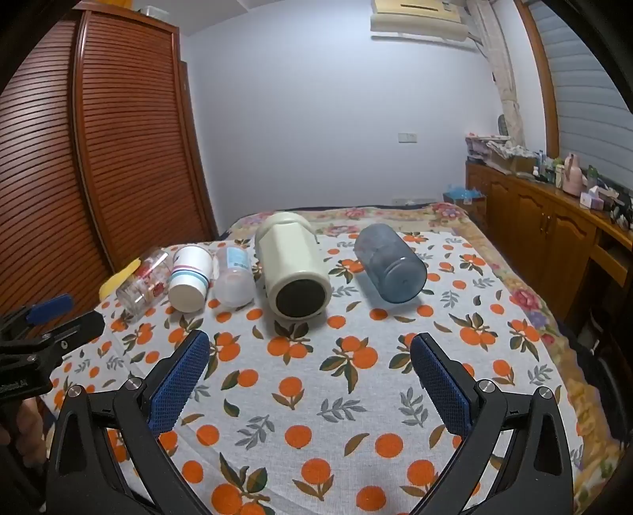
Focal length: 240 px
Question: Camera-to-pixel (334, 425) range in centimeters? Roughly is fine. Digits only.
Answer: 16

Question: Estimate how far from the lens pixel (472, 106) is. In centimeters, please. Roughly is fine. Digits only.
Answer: 153

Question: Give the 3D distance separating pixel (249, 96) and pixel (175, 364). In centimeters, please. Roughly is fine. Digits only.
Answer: 237

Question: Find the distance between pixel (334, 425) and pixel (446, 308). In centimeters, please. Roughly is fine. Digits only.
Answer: 18

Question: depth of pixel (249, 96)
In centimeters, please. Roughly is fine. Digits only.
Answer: 179

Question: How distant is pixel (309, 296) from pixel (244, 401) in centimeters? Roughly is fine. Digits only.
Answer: 13

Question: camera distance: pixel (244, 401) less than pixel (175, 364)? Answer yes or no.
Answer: No

